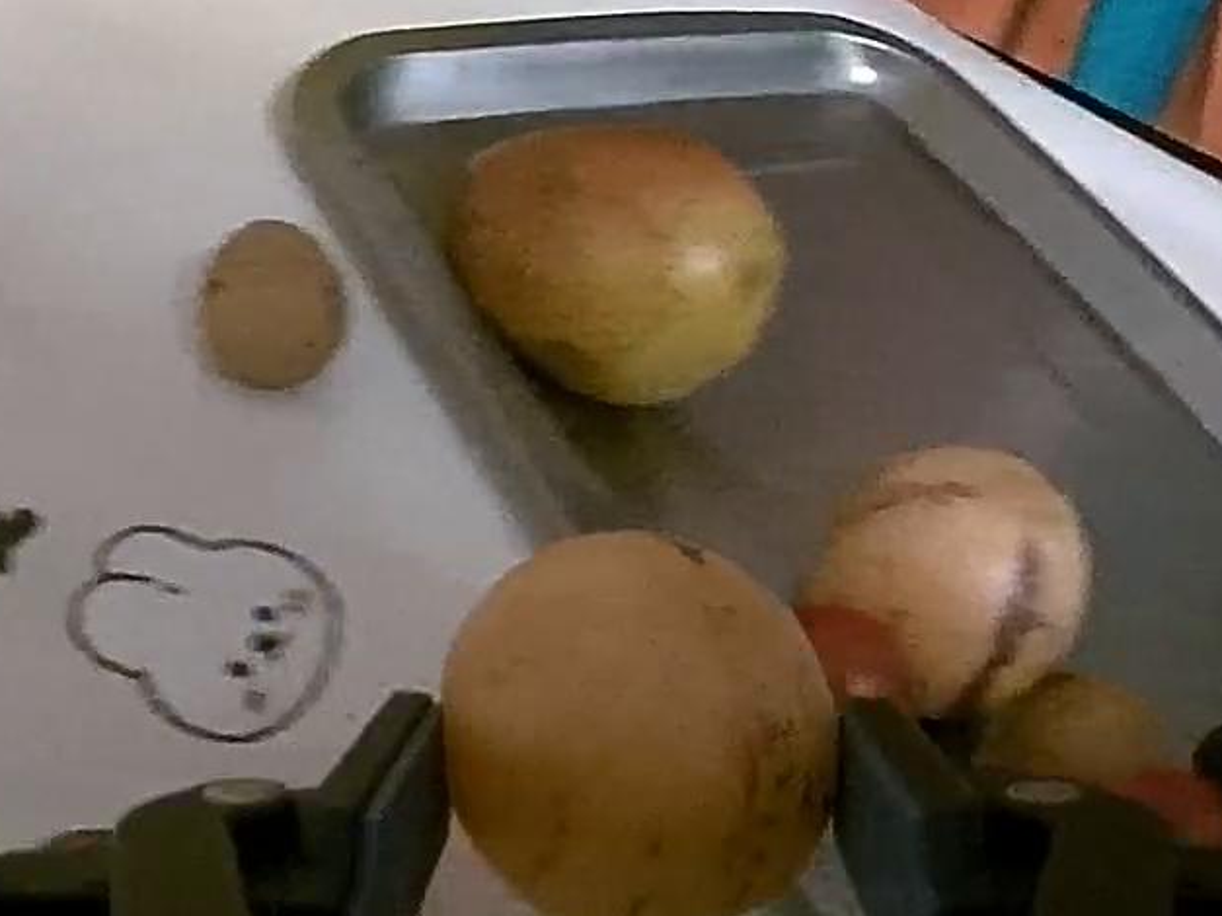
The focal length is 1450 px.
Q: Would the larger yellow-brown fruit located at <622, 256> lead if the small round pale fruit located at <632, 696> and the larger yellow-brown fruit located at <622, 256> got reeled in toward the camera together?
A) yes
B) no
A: B) no
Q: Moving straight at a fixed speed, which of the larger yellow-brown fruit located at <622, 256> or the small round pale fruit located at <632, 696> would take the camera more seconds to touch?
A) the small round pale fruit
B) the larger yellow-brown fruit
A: B) the larger yellow-brown fruit
